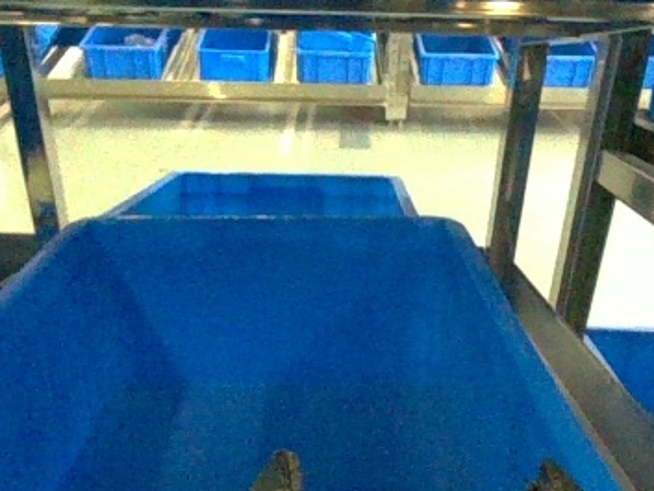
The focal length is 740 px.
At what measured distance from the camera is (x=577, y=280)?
1.032 m

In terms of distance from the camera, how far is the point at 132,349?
0.664m

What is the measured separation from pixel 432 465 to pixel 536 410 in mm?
223

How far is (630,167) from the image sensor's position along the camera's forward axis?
0.895 metres

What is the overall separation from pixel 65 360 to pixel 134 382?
12.6 cm

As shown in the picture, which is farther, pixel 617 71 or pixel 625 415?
pixel 617 71

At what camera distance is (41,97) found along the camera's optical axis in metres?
1.029

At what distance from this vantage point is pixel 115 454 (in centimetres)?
57.6

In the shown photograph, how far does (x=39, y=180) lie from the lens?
105.7 cm

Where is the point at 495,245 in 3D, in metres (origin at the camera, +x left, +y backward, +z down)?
(-0.237, -1.055, 0.002)

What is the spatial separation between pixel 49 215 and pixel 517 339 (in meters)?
0.839

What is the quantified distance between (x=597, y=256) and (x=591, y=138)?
163mm

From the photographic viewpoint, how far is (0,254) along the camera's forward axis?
1.124 m

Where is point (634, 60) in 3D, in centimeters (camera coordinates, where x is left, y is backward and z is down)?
(-38.2, -94.7, -22.9)

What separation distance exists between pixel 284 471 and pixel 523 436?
31.1 centimetres

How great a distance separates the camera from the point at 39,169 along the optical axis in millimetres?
1050

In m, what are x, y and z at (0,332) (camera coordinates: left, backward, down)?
(0.195, -0.443, 0.053)

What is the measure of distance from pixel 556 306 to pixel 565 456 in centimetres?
77.5

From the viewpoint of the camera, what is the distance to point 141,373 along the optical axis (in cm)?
67.2
